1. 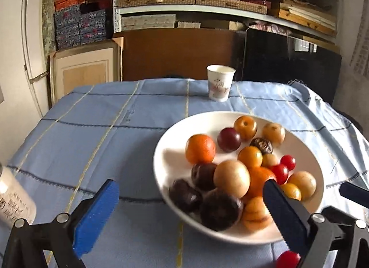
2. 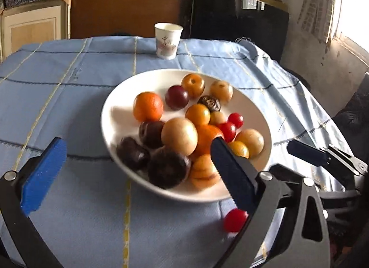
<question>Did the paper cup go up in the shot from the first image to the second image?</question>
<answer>yes</answer>
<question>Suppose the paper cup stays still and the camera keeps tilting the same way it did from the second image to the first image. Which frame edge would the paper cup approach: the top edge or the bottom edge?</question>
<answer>the bottom edge</answer>
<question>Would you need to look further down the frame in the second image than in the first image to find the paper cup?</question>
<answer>no</answer>
